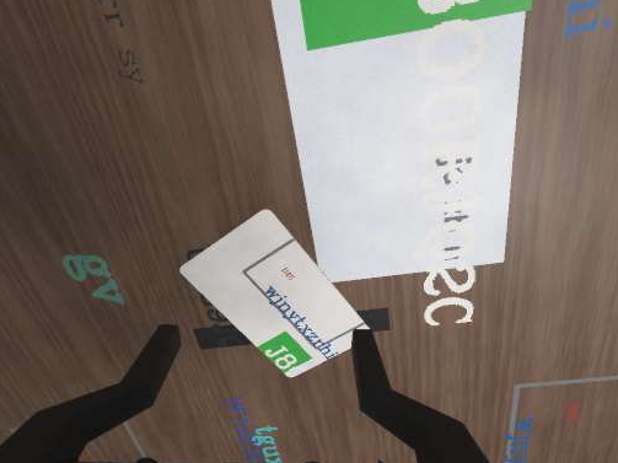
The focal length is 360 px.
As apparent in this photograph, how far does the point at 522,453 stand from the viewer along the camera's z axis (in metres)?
0.223

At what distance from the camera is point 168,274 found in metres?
0.171

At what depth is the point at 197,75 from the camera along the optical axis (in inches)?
5.18

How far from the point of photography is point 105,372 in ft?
0.659

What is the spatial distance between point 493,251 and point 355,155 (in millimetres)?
76

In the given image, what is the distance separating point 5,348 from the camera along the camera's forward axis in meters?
0.195

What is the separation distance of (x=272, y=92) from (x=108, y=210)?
0.286 feet

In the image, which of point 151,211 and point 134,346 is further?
point 134,346

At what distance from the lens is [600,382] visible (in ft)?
0.639

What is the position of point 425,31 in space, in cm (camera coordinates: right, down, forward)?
(3.9, -6.8, 12.4)

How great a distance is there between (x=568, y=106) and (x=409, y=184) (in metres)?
0.062

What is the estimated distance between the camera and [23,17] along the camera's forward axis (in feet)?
0.409

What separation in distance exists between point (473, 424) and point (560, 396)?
0.049 metres

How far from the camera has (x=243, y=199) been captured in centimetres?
15.3

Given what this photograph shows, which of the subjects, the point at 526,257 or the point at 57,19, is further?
the point at 526,257

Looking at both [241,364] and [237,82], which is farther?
[241,364]

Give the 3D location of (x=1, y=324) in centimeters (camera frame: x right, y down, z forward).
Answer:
(-15.9, 4.8, 18.7)
